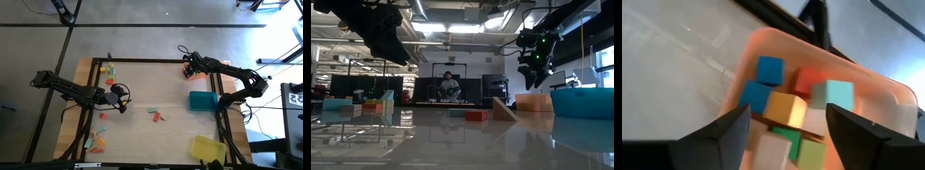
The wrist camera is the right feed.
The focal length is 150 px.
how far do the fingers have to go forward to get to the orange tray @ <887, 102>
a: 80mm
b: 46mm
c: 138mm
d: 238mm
a
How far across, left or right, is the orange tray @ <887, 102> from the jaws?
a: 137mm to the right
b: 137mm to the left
a
